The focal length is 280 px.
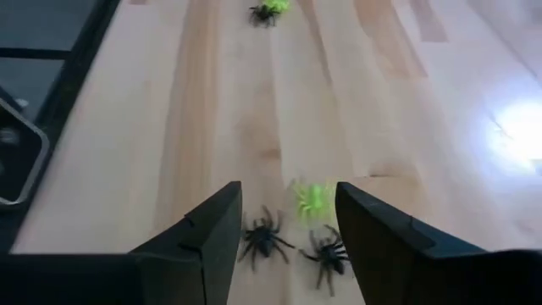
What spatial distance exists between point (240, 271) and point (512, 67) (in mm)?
294

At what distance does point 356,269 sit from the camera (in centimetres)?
8.9

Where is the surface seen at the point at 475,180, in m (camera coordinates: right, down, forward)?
(0.136, 0.020, 0.179)

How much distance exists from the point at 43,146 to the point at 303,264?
0.158 m

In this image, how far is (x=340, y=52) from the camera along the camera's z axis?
24.0 centimetres

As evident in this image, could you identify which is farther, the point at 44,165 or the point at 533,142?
the point at 533,142

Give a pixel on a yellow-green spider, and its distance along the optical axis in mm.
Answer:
(313, 197), 159 mm

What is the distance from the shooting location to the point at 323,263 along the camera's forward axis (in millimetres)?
144

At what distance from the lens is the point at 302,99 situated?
206mm

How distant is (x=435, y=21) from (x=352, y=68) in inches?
5.10

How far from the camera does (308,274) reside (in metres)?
0.141

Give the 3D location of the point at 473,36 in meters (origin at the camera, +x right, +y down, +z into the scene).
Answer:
(0.203, -0.114, 0.270)

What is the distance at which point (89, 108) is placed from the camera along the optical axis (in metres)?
0.187

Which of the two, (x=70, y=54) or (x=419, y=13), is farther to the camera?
(x=419, y=13)

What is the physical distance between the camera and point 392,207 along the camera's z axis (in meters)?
0.083

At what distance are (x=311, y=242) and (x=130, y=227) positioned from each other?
9.7 centimetres

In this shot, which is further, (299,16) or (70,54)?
(299,16)

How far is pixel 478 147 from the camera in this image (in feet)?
0.637
